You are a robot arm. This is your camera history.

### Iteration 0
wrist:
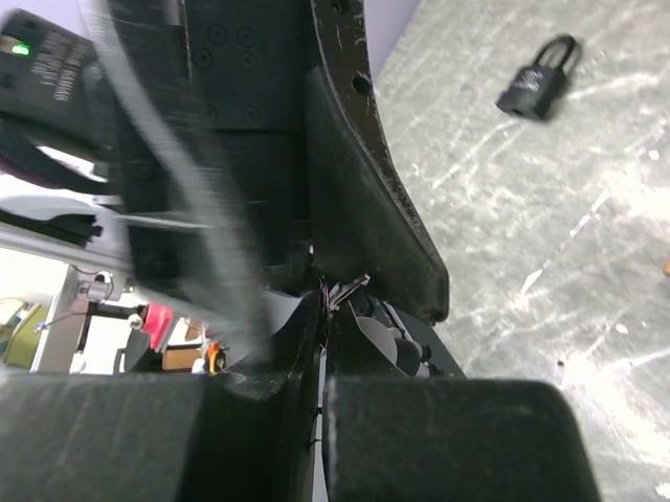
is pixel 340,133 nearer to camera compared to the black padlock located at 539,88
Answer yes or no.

Yes.

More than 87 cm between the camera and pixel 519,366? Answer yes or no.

No.

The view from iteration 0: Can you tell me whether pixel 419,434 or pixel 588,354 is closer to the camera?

Pixel 419,434.


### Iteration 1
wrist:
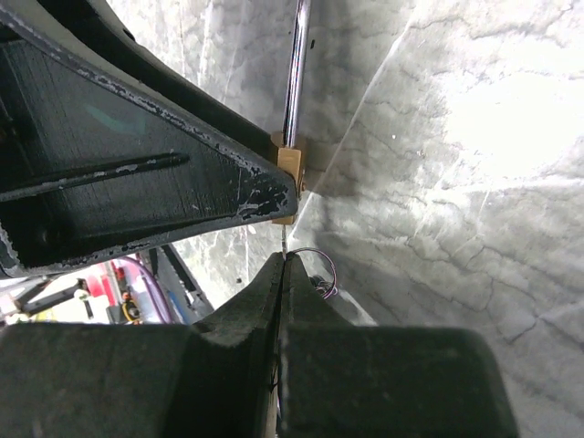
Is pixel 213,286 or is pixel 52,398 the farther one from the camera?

Pixel 213,286.

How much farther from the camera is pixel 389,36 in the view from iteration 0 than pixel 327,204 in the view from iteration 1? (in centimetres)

60.5 cm.

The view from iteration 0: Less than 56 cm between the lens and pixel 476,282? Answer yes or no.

Yes.

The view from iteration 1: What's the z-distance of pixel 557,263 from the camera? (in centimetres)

7.7 cm.

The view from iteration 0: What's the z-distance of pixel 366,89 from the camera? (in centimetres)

13.6 cm.

